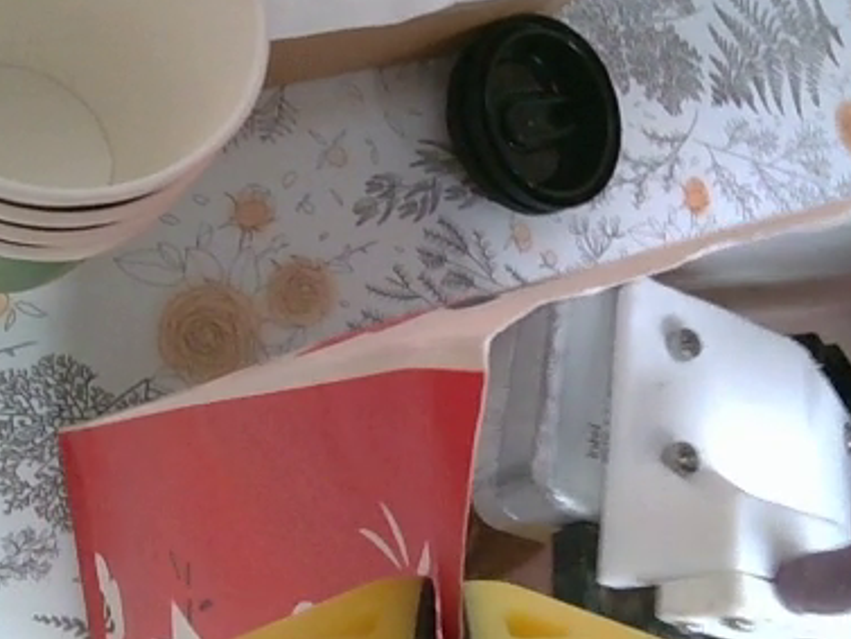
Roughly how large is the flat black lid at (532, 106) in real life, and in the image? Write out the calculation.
Physical size ≈ 9.1 cm
Endpoints: (532, 14), (532, 213)
Size in pixels = 213 − 14 = 199 px
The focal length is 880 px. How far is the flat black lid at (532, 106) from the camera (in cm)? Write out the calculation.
Depth = focal length × physical size / size in pixels = 880 × 9.1 / 199 = 40.2 cm
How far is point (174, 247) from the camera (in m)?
0.34
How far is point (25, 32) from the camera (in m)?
0.25
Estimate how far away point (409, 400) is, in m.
0.10
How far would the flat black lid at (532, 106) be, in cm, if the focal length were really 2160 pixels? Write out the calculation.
Depth = focal length × physical size / size in pixels = 2160 × 9.1 / 199 = 98.8 cm
